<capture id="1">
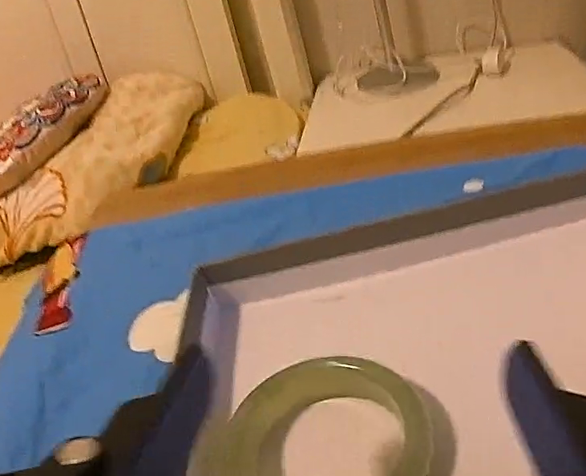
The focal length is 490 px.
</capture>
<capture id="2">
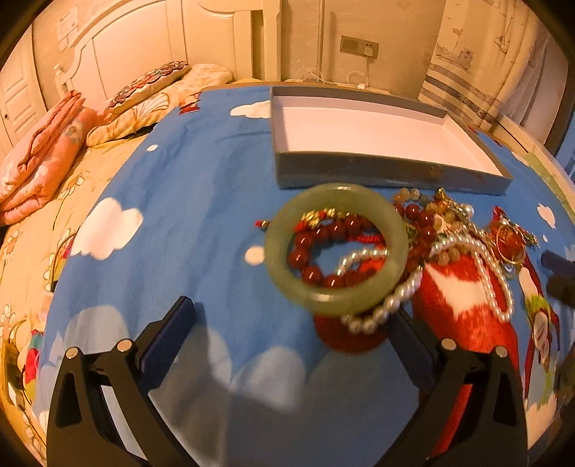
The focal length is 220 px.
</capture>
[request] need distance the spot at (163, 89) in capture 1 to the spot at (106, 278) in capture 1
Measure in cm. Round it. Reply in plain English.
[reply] Best guess: 70 centimeters.
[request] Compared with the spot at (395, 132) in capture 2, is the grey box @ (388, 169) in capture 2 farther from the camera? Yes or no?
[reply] no
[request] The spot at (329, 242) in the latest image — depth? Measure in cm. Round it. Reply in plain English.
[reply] It's about 14 centimeters away.
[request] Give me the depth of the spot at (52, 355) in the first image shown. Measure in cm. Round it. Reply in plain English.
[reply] Depth: 27 centimeters.
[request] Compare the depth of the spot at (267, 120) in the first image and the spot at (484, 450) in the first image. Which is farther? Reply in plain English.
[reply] Looks like the spot at (267, 120) in the first image.
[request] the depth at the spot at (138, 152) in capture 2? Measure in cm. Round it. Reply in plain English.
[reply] 20 centimeters from the camera.
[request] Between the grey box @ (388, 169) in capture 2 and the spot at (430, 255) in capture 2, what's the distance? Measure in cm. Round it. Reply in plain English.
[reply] It comes to 7 centimeters.
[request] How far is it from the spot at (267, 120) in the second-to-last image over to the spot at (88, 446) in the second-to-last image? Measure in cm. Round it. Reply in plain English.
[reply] roughly 83 centimeters
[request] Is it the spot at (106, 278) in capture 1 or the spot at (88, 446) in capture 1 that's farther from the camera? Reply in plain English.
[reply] The spot at (106, 278) in capture 1 is the more distant one.
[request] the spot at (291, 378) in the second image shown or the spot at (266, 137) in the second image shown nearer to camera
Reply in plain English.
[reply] That would be the spot at (291, 378) in the second image shown.
